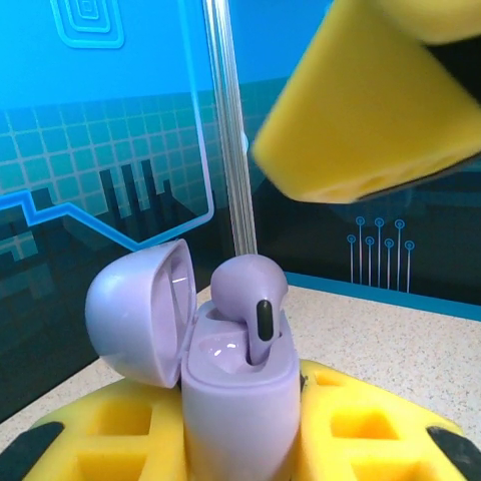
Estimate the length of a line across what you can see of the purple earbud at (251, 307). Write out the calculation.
Actual size ≈ 1.4 cm
Edge pixels: (230, 320), (287, 285)
Apparent size = √((287 − 230)² + (320 − 285)²) = 67 px
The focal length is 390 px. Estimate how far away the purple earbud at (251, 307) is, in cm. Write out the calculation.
Distance = focal length × actual size / apparent size = 390 × 1.4 / 67 = 8.1 cm
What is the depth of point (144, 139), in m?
0.686
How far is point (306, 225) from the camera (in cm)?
82.6
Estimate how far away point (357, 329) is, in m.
0.636
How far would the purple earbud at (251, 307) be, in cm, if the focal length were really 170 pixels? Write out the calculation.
Distance = focal length × actual size / apparent size = 170 × 1.4 / 67 = 3.6 cm
